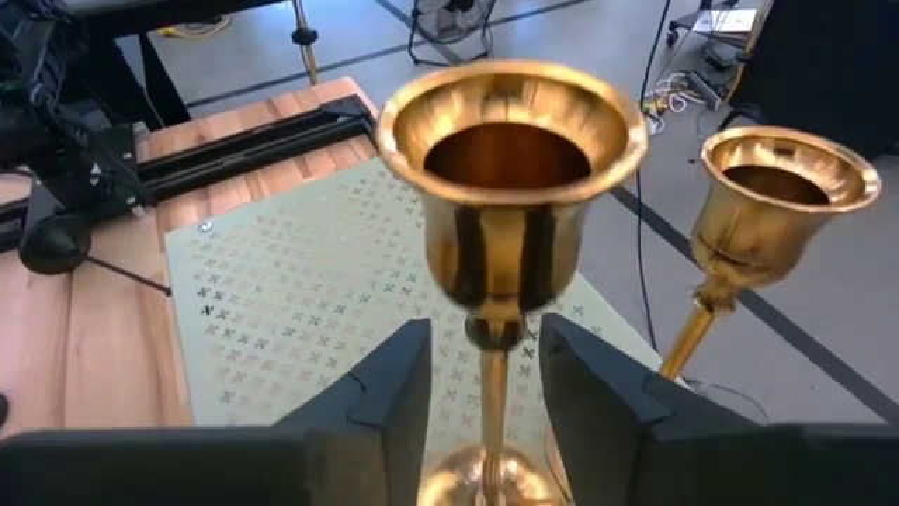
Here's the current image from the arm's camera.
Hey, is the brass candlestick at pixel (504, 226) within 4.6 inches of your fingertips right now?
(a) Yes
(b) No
a
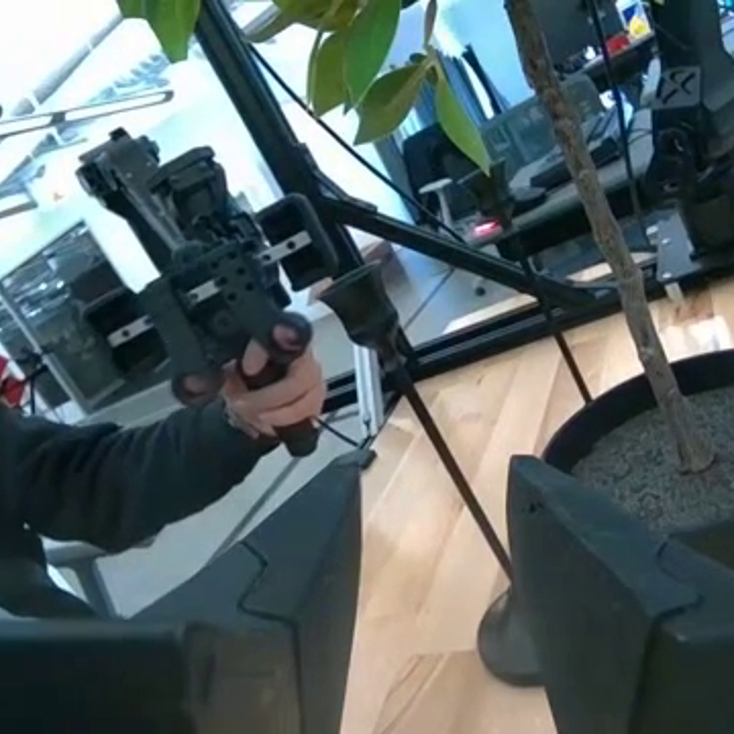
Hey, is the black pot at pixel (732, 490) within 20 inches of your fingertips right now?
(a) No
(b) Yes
b
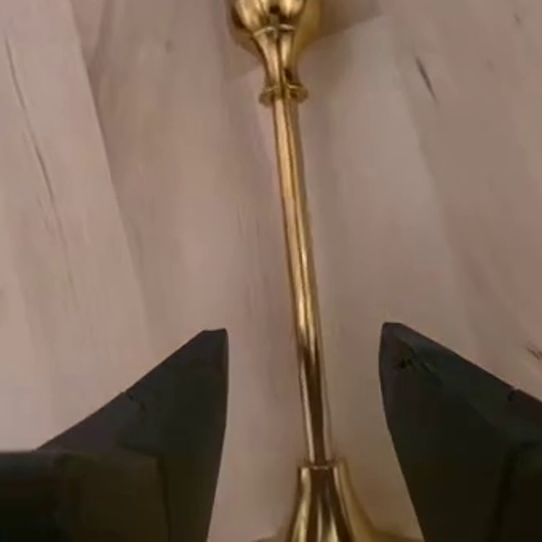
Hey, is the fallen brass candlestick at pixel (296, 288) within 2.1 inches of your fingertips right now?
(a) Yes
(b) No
a
